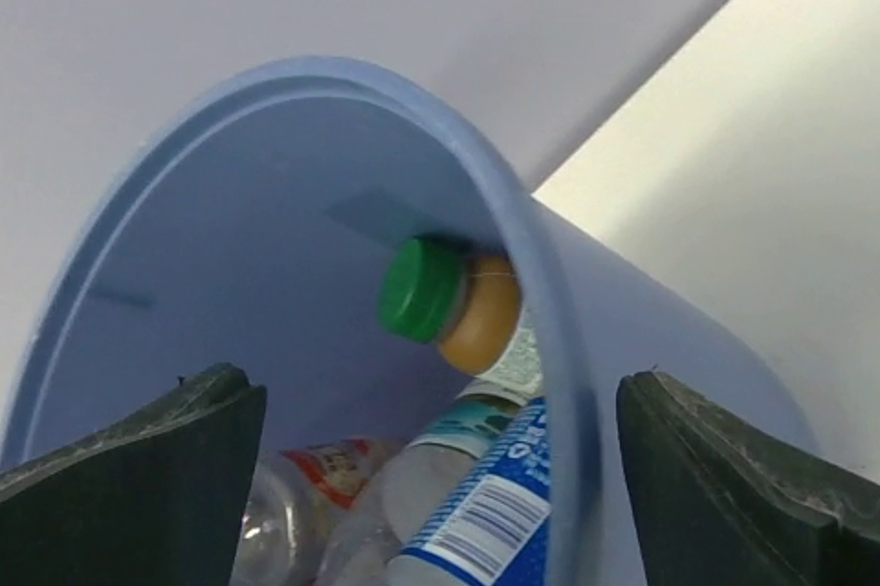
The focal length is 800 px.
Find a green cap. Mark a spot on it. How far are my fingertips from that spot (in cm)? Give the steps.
Where the fingertips would meet: pixel (436, 382), depth: about 14.9 cm
Green cap: pixel (422, 281), depth: about 30.9 cm
Forward = object depth - fingertip depth = 30.9 - 14.9 = 16.0 cm
Right of the fingertips: about -0.9 cm
Down from the fingertips: about -2.0 cm
Straight-line distance = sqrt(forward^2 + right^2 + down^2) = sqrt(16.0^2 + (-0.9)^2 + (-2.0)^2) = 16.1 cm
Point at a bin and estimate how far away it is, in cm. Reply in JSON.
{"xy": [319, 162], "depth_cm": 27.3}
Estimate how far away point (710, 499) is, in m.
0.100
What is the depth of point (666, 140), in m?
0.458
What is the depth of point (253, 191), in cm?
28.4
